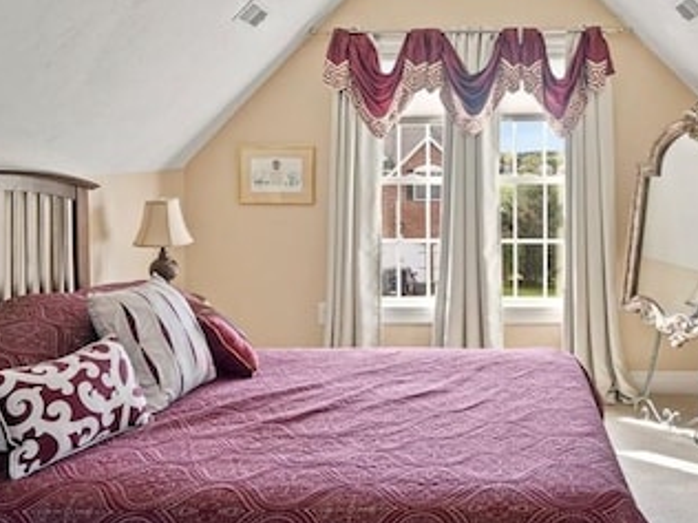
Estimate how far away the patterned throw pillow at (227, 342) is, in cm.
312.1
